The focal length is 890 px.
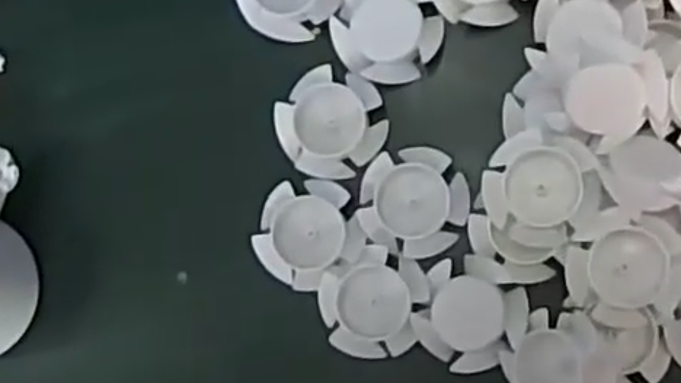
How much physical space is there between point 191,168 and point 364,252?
0.324 feet

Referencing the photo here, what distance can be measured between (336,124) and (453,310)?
3.27 inches

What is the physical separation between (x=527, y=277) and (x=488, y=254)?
17 mm

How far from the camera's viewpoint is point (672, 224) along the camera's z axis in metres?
0.310

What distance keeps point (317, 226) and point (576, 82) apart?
0.110m

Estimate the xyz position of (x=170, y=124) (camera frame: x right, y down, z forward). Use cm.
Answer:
(-7.3, -2.9, 39.6)

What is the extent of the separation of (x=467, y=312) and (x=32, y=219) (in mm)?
174

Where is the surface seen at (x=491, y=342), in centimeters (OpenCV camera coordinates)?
(5.4, 5.4, 31.8)

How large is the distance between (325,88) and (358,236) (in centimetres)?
5.7

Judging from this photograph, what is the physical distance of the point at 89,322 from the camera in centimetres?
35.8

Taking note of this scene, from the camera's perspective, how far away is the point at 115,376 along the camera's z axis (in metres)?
0.353

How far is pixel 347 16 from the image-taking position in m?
0.342

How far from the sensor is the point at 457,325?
32.1 cm

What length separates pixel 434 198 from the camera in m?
0.338

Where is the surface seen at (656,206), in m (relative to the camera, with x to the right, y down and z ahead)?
(0.110, 0.005, 0.303)

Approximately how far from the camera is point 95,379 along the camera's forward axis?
35.3 centimetres

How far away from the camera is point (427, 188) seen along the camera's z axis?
0.338 metres

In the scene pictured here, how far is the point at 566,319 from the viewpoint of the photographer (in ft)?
1.023
